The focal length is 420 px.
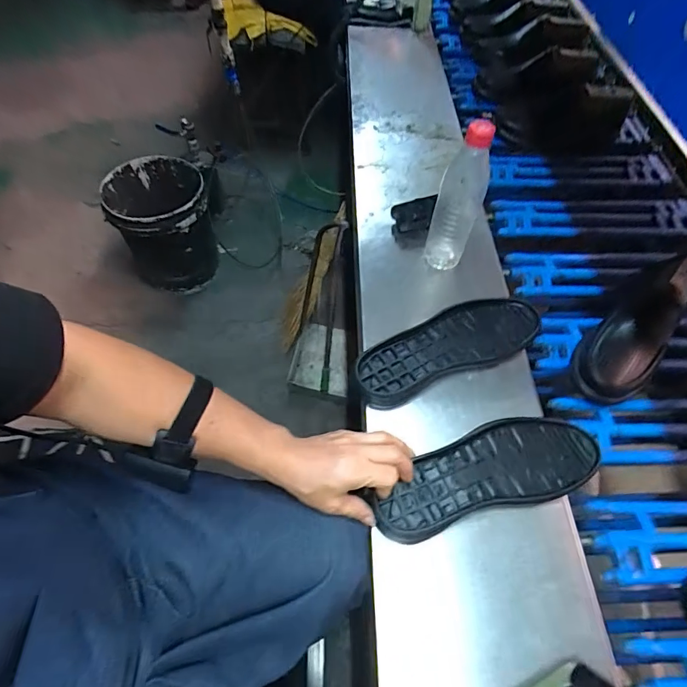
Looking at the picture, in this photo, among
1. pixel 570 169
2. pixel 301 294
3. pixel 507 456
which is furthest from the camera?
pixel 301 294

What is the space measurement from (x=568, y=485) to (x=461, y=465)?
0.124 metres

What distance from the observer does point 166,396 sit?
392 millimetres

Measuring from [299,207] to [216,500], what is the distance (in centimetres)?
158.1

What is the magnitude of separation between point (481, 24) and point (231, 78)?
2.482ft

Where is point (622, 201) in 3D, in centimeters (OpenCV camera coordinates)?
(55.3, -28.2, 83.9)

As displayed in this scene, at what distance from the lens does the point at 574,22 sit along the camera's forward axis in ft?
3.517

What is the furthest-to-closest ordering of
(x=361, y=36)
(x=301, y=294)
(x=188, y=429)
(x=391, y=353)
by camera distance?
(x=301, y=294) > (x=361, y=36) > (x=391, y=353) > (x=188, y=429)

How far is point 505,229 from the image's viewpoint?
80.1cm

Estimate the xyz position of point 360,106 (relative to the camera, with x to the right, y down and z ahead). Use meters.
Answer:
(0.037, -0.515, 0.918)

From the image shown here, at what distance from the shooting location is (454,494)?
493 millimetres

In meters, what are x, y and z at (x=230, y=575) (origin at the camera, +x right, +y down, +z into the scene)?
(-0.111, 0.227, 0.414)

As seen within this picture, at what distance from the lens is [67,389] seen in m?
0.348

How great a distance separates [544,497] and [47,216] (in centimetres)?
211.8

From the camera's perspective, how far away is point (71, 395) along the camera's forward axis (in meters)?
0.352

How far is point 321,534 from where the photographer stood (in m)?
0.430

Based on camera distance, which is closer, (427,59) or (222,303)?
(427,59)

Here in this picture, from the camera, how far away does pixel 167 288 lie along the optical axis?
61.07 inches

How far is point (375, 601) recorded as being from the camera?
453 mm

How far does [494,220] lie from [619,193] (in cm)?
27.3

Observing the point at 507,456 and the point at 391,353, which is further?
the point at 391,353

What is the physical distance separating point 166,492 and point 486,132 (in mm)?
550

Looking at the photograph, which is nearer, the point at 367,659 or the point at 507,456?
the point at 367,659
